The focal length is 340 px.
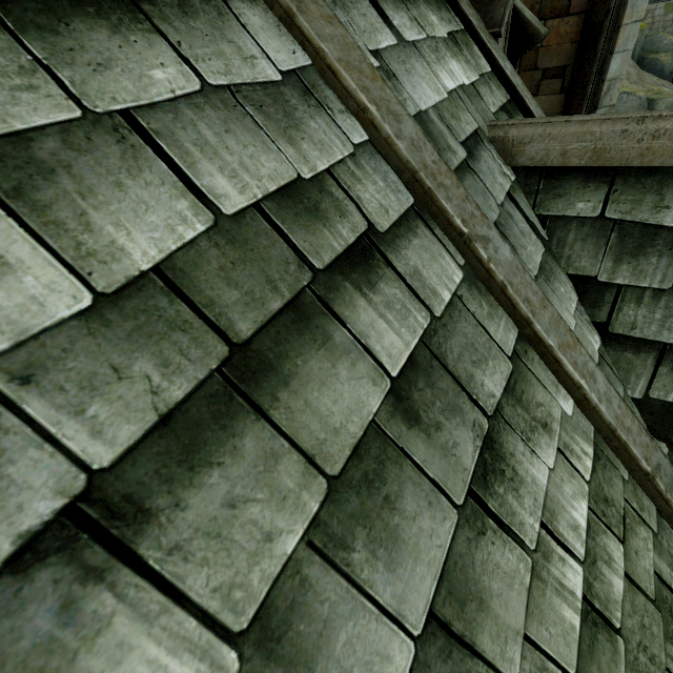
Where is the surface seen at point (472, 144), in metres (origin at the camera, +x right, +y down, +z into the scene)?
(1.58, -2.23, 3.92)

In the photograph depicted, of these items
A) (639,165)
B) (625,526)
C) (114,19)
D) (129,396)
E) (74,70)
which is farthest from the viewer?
(639,165)

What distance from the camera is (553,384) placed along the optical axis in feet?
10.5

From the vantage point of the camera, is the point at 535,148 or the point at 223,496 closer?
the point at 223,496

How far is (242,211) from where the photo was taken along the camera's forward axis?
6.09ft

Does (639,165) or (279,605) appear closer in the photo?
(279,605)

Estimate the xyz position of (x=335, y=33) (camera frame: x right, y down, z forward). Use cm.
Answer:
(0, -248, 275)

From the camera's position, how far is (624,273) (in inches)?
157

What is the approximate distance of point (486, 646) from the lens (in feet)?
6.09

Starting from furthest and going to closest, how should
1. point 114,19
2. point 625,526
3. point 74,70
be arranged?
point 625,526, point 114,19, point 74,70

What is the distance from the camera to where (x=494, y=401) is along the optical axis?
2.58m

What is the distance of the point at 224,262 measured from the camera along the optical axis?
1698mm

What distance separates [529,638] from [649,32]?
43.7 meters

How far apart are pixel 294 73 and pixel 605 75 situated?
859 centimetres

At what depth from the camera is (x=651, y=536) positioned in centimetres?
334

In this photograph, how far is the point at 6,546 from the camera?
102 cm

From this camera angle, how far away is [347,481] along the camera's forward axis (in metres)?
1.70

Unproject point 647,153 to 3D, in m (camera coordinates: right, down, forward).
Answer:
(3.30, -1.95, 3.58)

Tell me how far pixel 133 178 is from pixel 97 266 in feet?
1.63

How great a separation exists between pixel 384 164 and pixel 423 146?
485 mm

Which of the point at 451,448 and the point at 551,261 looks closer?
the point at 451,448

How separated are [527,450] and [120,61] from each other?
11.8 feet

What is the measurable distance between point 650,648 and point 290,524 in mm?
3468
